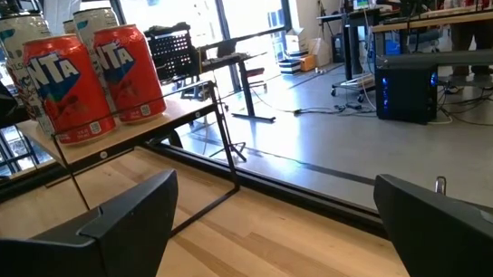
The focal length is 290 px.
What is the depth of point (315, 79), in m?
5.139
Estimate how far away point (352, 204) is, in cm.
37.2
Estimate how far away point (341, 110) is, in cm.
345.1
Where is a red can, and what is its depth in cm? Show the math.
Pixel: (57, 62)
Opposite edges: (48, 37), (87, 139)
Apparent span = sqrt((87 - 48)**2 + (139 - 37)**2) = 109 px
True span ~ 11.7 cm
Depth = focal length * true span / apparent span = 290 * 11.7 / 109 = 31.1 cm
